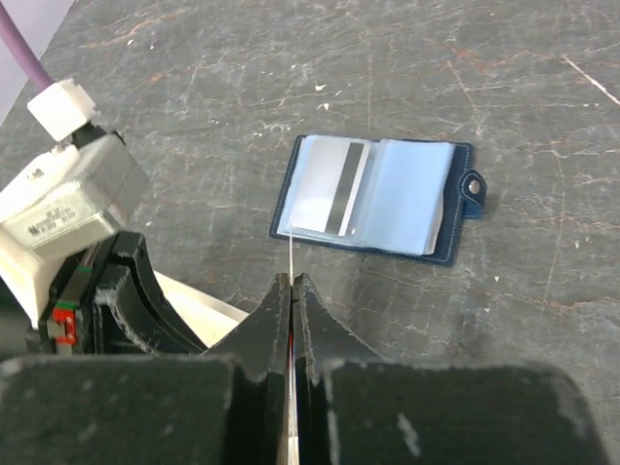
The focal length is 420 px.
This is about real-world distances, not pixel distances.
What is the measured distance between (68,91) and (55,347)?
106 mm

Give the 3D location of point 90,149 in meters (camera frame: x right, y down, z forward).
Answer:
(-0.087, -0.033, 0.163)

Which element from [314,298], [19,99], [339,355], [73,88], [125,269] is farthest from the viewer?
[19,99]

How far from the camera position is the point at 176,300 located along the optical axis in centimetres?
33.8

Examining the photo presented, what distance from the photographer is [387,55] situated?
0.405 meters

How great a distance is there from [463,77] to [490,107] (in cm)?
3.9

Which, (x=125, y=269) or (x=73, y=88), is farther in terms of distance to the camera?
(x=125, y=269)

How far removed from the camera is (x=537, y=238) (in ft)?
1.003

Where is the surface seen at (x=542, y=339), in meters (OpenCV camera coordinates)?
(0.155, 0.072, 0.284)

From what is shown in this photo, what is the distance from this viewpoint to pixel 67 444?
30 millimetres

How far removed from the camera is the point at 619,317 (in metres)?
0.273

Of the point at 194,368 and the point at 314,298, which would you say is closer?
the point at 194,368

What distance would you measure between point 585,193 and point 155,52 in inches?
19.77

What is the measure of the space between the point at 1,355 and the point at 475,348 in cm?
27.9

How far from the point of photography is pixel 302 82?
43.2 cm

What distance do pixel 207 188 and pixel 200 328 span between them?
14.8 cm

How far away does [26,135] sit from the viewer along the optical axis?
1.903 ft

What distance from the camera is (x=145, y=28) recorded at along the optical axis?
1.841ft

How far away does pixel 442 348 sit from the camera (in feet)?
0.996

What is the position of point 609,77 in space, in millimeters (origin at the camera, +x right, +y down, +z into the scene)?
(228, -118, 326)

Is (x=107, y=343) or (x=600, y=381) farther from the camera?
(x=600, y=381)

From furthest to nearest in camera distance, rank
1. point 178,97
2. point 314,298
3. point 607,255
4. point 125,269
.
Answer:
point 178,97
point 607,255
point 125,269
point 314,298

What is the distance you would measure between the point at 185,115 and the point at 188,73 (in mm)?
61
